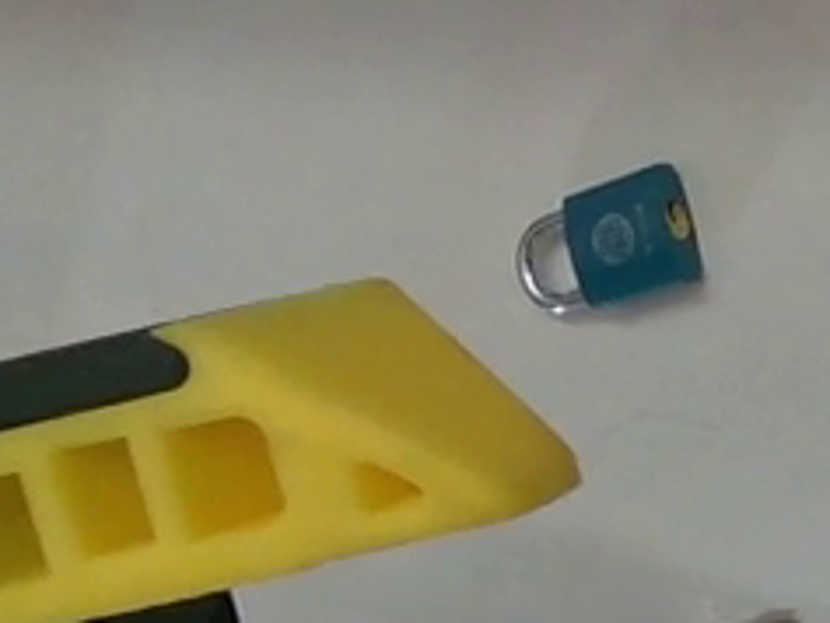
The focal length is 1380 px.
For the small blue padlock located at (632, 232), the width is 0.9 in.
